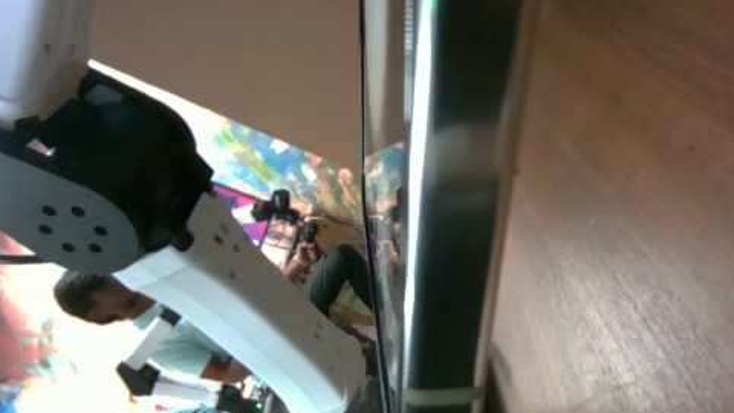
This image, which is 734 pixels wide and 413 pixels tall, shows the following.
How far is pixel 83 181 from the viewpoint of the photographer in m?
0.24

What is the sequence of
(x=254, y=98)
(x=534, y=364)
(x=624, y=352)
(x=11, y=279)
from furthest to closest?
1. (x=11, y=279)
2. (x=254, y=98)
3. (x=534, y=364)
4. (x=624, y=352)

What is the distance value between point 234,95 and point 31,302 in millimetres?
3343

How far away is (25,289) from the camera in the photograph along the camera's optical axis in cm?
339.5

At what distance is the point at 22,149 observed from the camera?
238 millimetres

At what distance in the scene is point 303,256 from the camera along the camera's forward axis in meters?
2.38

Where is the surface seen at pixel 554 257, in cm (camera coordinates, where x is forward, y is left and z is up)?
(44.8, -17.5, -4.8)

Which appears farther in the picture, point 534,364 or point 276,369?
point 534,364

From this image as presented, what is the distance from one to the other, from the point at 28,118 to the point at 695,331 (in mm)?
376

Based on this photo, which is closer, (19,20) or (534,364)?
(19,20)

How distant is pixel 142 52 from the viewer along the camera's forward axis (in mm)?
814

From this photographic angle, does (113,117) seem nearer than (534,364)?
Yes

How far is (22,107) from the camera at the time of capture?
9.29 inches

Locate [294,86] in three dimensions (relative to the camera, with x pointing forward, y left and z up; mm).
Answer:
(834, 117, 197)

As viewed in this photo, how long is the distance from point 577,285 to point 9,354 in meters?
4.09

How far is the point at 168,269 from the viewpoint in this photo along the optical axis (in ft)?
0.97

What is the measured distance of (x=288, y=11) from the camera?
0.78m

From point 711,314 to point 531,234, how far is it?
229mm

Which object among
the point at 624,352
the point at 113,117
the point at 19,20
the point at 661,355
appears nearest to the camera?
the point at 19,20

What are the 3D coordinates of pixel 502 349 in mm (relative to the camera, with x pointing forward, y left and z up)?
(480, -135, -142)

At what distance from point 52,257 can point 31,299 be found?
12.400 feet

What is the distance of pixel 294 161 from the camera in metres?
2.59

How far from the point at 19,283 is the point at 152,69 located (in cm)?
326.6
